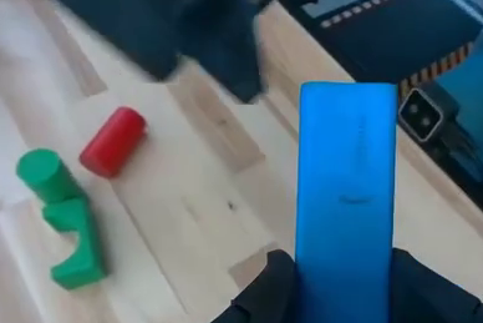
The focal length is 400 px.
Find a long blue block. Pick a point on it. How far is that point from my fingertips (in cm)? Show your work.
Where the fingertips would meet: at (340, 274), depth ~ 11.0 cm
Long blue block: at (346, 130), depth ~ 10.0 cm
Forward = object depth - fingertip depth = 10.0 - 11.0 = -1.0 cm
Right of the fingertips ~ 0.1 cm
Down from the fingertips ~ -3.7 cm
Total distance = sqrt(forward**2 + right**2 + down**2) = sqrt((-1.0)**2 + 0.1**2 + (-3.7)**2) = 3.8 cm
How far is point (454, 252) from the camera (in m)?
0.362
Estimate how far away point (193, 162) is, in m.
0.372
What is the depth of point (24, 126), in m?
0.367
